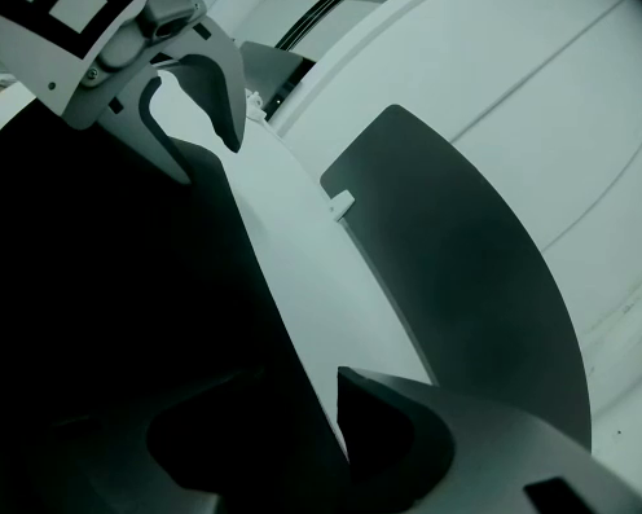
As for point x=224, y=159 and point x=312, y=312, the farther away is point x=224, y=159.
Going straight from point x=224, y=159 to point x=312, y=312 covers 27.0 cm.
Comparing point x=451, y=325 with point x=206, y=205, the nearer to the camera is point x=206, y=205.
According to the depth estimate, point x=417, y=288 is 34.5 cm from the camera.
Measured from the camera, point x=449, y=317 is 30.8 cm away.
